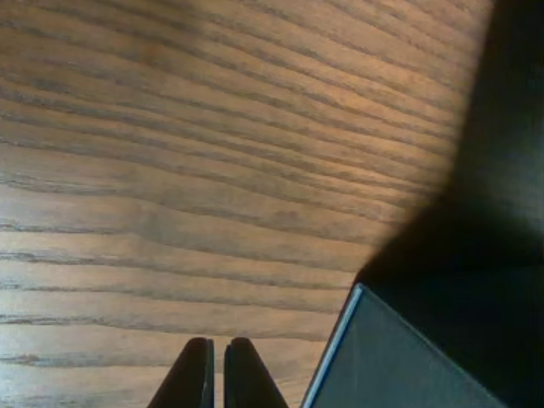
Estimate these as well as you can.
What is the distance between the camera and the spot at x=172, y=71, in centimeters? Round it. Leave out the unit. 12
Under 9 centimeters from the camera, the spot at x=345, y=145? no
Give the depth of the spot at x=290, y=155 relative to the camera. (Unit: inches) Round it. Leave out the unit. 6
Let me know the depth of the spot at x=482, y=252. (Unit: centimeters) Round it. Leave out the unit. 26
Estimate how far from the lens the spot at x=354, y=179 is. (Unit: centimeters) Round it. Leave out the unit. 18
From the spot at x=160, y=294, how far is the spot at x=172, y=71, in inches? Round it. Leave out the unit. 3
